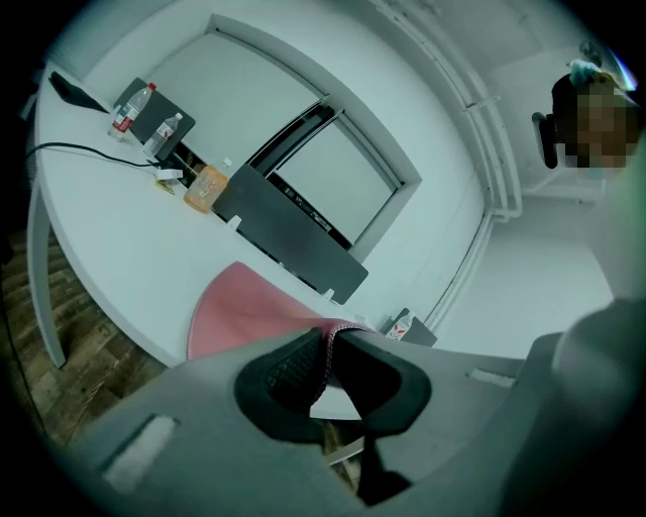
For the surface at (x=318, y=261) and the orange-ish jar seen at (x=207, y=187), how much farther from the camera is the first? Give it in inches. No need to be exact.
~12 in
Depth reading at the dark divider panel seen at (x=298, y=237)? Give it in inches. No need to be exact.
~25 in
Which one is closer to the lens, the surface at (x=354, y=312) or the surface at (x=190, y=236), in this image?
the surface at (x=190, y=236)
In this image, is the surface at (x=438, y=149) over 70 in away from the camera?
no
